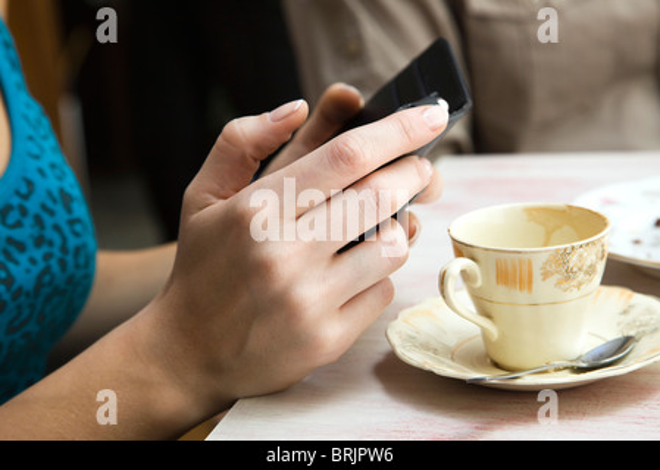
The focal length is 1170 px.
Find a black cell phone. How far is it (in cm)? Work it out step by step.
Pixel: (419, 93)
Opposite edges: (340, 251), (452, 49)
Size in the image = √((452 - 340)² + (251 - 49)²) = 231 px
True size ≈ 13.0 cm
Depth = focal length · true size / size in the image = 1170 · 13.0 / 231 = 65.8 cm
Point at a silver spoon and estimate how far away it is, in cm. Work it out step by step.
Pixel: (581, 362)
Opposite edges: (468, 382), (634, 344)
Size in the image = √((634 - 468)² + (382 - 344)²) = 170 px
True size ≈ 8.4 cm
Depth = focal length · true size / size in the image = 1170 · 8.4 / 170 = 57.8 cm
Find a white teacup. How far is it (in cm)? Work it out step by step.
Pixel: (528, 278)
Opposite edges: (516, 369), (537, 203)
Size in the image = √((537 - 516)² + (369 - 203)²) = 167 px
True size ≈ 8.3 cm
Depth = focal length · true size / size in the image = 1170 · 8.3 / 167 = 58.1 cm
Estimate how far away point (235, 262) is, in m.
0.586
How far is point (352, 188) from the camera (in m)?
0.583
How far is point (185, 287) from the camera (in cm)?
61.1
